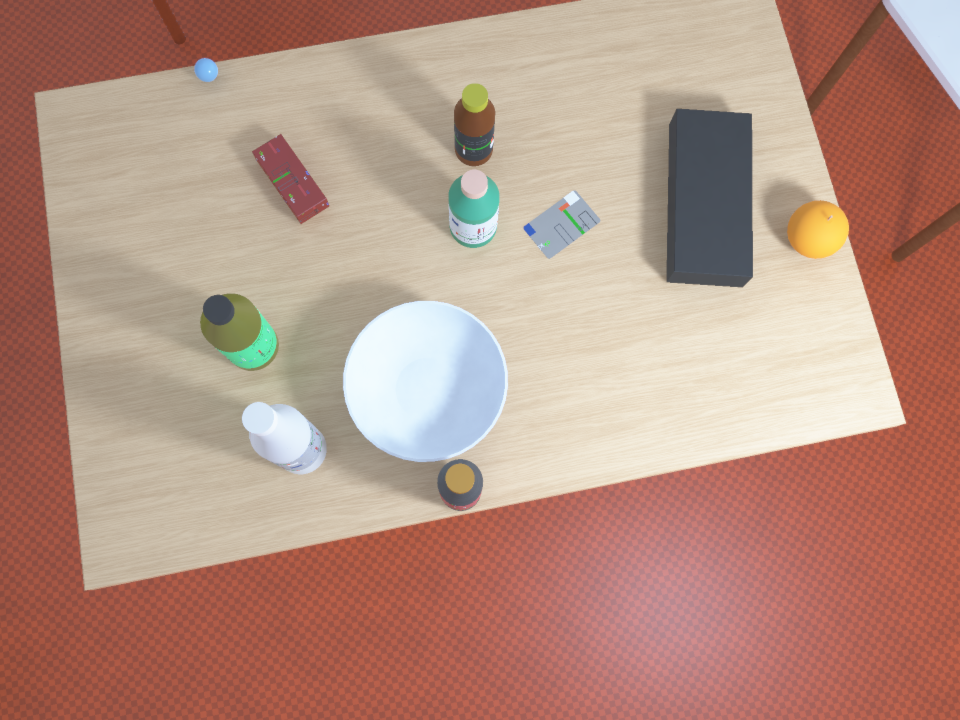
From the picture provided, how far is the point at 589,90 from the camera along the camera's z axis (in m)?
1.181

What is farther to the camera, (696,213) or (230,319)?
(696,213)

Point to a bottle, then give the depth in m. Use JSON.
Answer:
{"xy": [460, 484], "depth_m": 0.920}

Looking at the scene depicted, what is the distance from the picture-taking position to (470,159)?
113.6cm

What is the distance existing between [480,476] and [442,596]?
2.958 feet

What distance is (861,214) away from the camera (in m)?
1.988

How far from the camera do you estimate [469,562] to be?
1.804 m

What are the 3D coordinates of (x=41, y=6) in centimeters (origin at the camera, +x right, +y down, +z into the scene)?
(-101.4, -81.7, 207.0)

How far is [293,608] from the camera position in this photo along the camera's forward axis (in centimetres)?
177.8

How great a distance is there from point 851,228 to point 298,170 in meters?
1.357

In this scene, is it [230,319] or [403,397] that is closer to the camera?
[230,319]

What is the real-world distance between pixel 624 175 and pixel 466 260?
0.235 metres

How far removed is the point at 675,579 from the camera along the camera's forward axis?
1803 mm

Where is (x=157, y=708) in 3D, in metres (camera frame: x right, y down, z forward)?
(-0.624, 0.674, 1.732)

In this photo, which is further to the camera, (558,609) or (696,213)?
(558,609)

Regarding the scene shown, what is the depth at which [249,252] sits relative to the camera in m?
1.123

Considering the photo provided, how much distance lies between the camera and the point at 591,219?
1140 mm

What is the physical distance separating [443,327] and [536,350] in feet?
0.389
